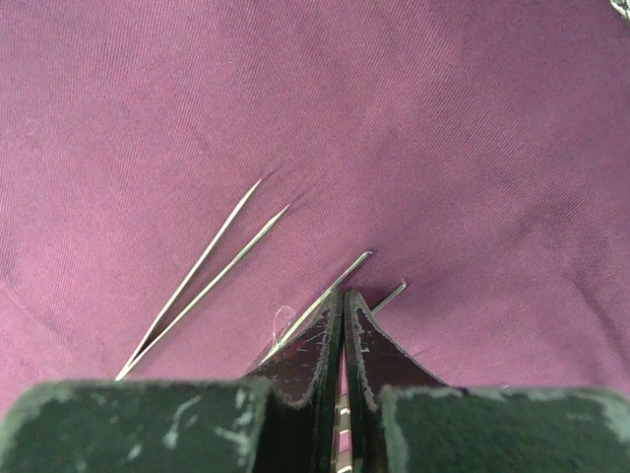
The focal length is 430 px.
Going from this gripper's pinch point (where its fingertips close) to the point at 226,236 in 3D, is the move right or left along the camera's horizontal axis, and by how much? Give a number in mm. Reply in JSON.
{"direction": "left", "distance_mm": 40}

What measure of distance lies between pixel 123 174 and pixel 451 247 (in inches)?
4.28

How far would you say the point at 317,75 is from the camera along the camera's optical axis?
0.119m

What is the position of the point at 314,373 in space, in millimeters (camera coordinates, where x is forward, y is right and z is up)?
(78, 0, -25)

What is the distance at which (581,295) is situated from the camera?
0.134 meters

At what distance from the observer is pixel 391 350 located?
3.55 inches

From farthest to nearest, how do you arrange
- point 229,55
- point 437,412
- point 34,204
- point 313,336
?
1. point 34,204
2. point 229,55
3. point 313,336
4. point 437,412

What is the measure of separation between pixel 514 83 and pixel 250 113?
2.93 inches

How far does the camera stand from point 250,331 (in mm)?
165

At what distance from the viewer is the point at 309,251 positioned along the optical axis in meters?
0.145

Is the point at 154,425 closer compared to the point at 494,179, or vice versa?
the point at 154,425

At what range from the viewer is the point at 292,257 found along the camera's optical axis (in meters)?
0.147

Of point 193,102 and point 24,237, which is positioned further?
point 24,237

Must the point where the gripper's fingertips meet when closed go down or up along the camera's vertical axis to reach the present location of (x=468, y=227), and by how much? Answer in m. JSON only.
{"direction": "up", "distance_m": 0.024}

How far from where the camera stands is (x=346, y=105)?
121mm

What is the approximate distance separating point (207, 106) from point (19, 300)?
0.114 metres

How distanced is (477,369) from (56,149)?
164 millimetres

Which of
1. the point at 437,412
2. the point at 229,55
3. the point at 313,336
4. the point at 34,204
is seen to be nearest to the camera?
the point at 437,412

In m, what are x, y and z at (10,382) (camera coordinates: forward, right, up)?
(0.199, -0.134, -0.065)

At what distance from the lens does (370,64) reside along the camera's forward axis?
11.5 centimetres

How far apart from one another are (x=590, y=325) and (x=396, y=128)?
9.7 cm

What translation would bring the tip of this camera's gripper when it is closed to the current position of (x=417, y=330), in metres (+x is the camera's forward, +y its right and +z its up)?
(0.004, 0.027, -0.013)

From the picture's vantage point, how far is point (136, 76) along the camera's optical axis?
5.04 inches

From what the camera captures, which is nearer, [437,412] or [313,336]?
[437,412]

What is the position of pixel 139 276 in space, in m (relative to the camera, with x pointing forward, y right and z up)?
(0.161, -0.063, -0.015)

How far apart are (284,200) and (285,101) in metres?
0.031

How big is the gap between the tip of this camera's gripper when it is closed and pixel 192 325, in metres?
0.062
